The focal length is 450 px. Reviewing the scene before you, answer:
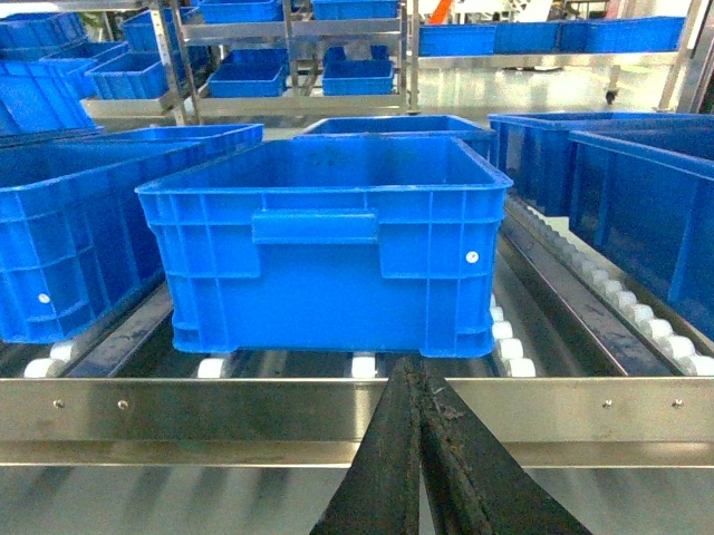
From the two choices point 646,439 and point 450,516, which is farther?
point 646,439

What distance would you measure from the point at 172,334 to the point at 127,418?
0.112 meters

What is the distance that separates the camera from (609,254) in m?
0.659

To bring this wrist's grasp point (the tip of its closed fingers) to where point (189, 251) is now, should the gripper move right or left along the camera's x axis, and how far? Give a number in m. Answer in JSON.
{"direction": "left", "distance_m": 0.161}

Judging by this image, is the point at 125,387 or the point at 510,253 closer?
the point at 125,387

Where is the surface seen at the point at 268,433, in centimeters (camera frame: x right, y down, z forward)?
(-8.2, 13.3, 38.3)

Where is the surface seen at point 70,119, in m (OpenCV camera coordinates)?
(-0.724, -0.392, 1.102)

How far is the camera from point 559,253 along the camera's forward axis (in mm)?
713

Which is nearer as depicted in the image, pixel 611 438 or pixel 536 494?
pixel 536 494

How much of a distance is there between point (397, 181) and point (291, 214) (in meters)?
0.443

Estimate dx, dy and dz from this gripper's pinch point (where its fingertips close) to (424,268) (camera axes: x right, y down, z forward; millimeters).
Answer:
(43, -31, 279)

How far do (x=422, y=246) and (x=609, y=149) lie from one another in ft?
1.354

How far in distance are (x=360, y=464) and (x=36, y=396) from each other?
42.0cm

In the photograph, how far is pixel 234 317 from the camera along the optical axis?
41.6cm

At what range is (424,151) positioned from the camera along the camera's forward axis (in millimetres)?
746

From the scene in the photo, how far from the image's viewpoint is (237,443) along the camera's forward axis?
391 mm

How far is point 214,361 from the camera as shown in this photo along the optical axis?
42.9 centimetres

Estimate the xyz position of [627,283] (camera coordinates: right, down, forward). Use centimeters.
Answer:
(37.7, 0.9, 63.6)

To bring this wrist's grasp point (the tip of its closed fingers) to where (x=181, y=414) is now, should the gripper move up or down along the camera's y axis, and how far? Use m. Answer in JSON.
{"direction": "down", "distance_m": 0.092}

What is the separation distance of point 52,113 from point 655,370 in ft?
4.221

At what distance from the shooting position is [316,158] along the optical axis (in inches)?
30.04

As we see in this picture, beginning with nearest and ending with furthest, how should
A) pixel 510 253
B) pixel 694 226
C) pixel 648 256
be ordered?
pixel 694 226 < pixel 648 256 < pixel 510 253

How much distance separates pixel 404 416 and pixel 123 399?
37.1 cm

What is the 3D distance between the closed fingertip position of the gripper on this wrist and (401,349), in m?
0.321

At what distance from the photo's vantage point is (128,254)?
0.539 meters

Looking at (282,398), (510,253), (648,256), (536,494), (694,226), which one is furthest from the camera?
(510,253)

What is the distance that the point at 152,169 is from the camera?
1.974 feet
